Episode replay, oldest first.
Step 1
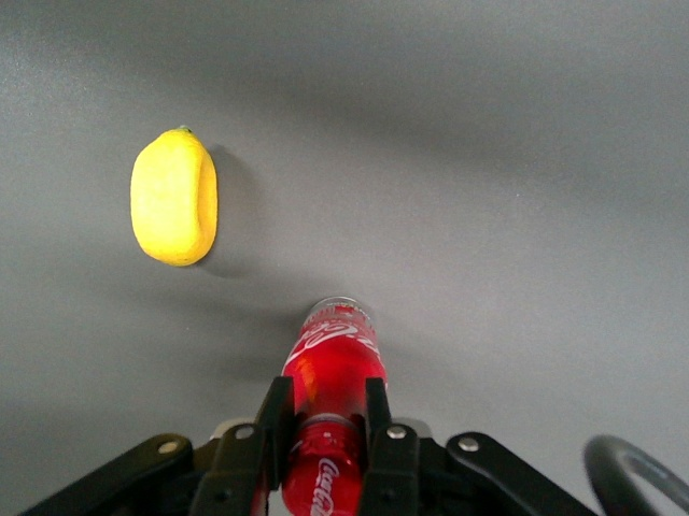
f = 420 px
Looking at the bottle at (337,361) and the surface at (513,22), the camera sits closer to the bottle at (337,361).
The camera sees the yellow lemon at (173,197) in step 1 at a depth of 24cm.
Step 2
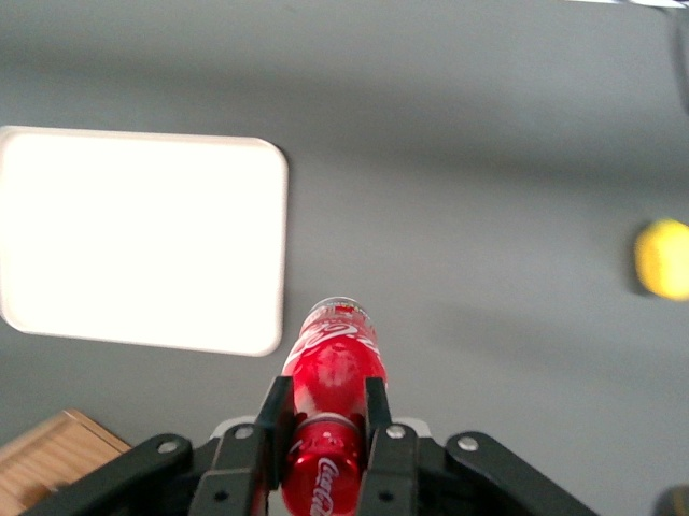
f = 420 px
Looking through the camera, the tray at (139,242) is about 52cm away.
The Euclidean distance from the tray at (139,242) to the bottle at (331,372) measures 45cm.
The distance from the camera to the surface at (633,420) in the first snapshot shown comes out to 32cm.
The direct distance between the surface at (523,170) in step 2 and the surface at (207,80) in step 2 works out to 39cm.
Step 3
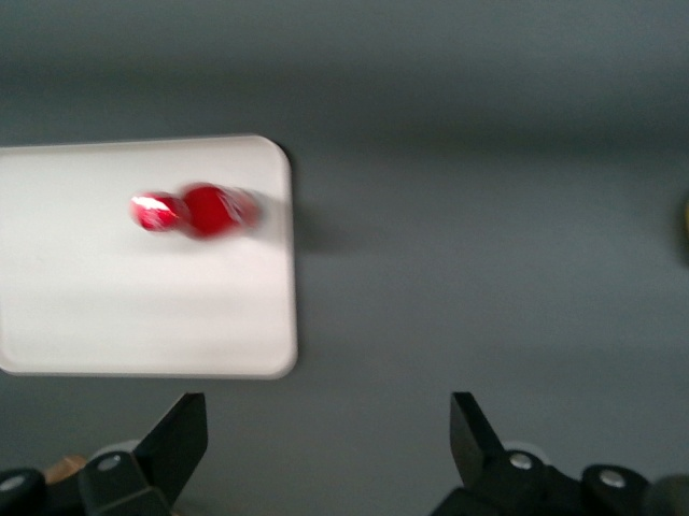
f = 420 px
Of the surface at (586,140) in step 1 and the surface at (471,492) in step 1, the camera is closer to the surface at (471,492) in step 1.
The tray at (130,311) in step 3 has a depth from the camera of 48cm.
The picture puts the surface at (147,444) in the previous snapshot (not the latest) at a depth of 10cm.
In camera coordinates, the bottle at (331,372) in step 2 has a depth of 16cm.
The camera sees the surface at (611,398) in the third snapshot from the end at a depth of 32cm.
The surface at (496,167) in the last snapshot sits 44cm from the camera.
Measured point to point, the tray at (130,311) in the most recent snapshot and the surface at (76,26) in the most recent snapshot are 33cm apart.
